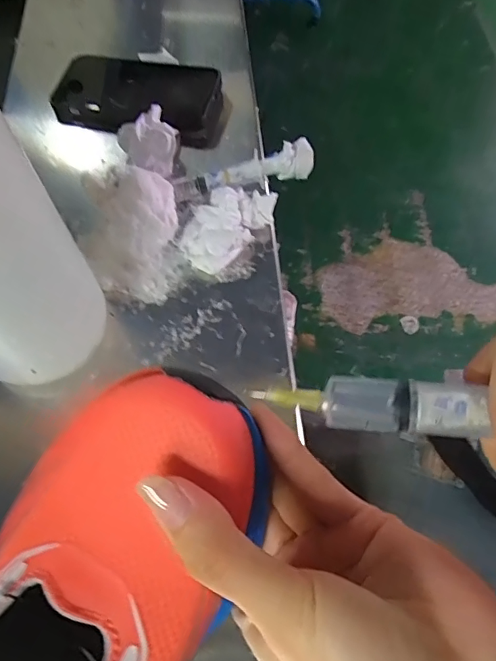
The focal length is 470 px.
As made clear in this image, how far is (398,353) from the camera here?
3.654ft

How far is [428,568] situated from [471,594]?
1.4 centimetres

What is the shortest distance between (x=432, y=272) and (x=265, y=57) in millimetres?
882

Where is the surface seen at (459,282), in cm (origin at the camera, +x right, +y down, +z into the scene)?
(53.4, -12.2, 119.4)

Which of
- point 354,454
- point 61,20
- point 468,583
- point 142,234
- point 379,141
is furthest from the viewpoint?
point 379,141

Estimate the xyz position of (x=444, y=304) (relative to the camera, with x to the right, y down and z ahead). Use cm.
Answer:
(48.9, -6.5, 117.8)

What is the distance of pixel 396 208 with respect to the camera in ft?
4.51

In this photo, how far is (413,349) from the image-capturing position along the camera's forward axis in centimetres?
111.9

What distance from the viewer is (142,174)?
0.34 meters

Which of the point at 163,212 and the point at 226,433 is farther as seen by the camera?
the point at 163,212

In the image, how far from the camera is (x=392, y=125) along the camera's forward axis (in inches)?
54.77

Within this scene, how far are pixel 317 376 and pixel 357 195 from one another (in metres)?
0.59

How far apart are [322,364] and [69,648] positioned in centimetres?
97.3

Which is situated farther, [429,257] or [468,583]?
[429,257]

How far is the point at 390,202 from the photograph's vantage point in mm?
1371

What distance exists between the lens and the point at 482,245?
4.470 ft

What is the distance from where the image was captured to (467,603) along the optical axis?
0.15 m

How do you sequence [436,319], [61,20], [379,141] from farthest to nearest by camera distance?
1. [379,141]
2. [436,319]
3. [61,20]

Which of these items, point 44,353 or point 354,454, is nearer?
point 44,353

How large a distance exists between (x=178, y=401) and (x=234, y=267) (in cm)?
21.1

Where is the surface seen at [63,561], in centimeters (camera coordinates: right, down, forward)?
(-5.9, 7.4, 15.2)

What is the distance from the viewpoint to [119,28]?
0.49 metres

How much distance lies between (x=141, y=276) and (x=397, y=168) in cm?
121.4
